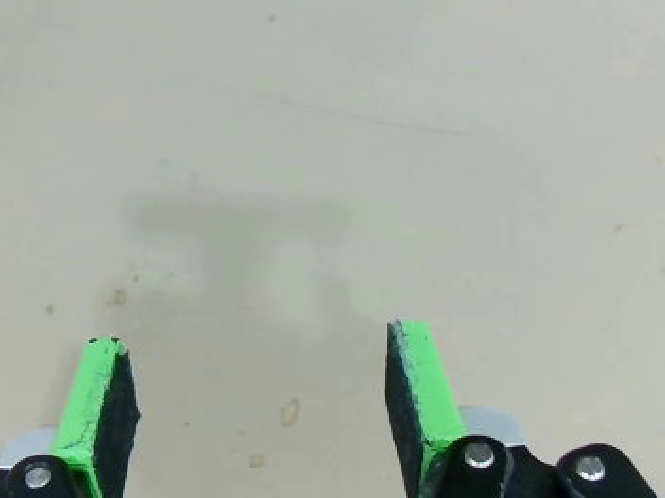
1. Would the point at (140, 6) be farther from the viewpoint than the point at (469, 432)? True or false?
true
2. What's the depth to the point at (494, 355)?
276 millimetres
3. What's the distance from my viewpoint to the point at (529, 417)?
281 millimetres
